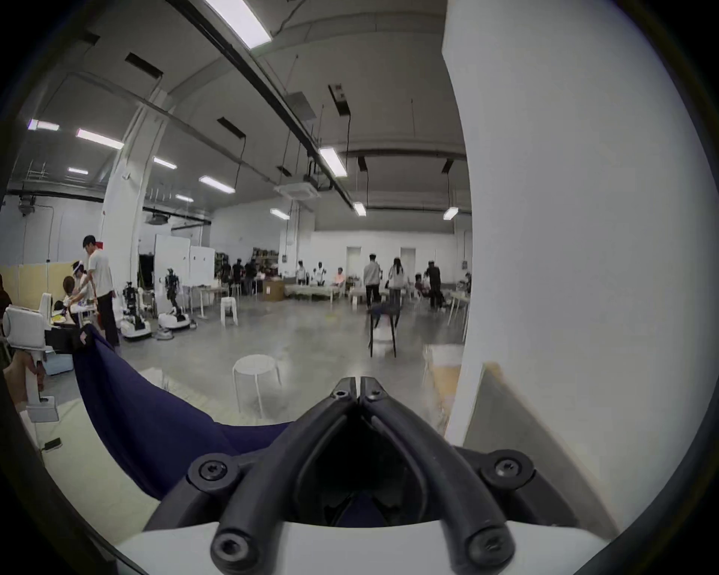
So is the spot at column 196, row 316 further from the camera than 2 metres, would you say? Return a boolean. true
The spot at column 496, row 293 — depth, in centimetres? around 77.3 centimetres
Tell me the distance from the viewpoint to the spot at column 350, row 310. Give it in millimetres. around 6350 millimetres
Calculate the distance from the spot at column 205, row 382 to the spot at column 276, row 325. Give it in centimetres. around 251.4 centimetres
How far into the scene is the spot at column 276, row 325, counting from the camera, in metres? around 4.221 metres
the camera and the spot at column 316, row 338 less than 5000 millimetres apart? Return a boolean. true
